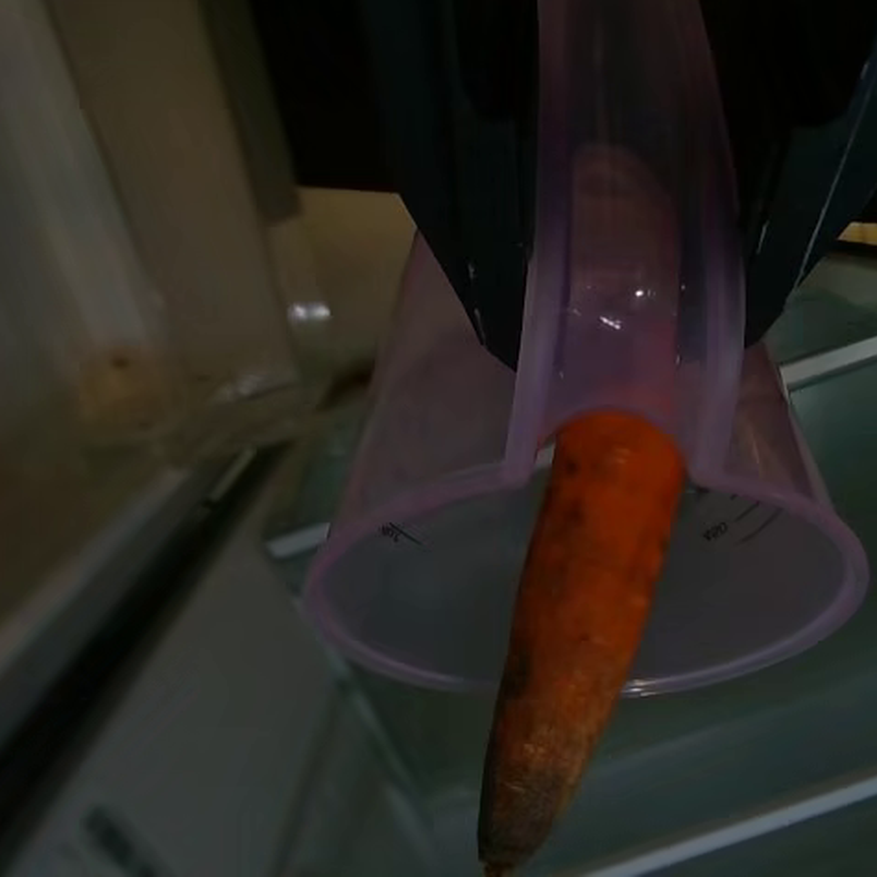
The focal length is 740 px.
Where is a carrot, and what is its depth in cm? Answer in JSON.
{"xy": [615, 480], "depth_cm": 8.4}
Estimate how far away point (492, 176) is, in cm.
6.8
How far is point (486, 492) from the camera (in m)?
0.088
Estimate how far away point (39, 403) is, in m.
0.311
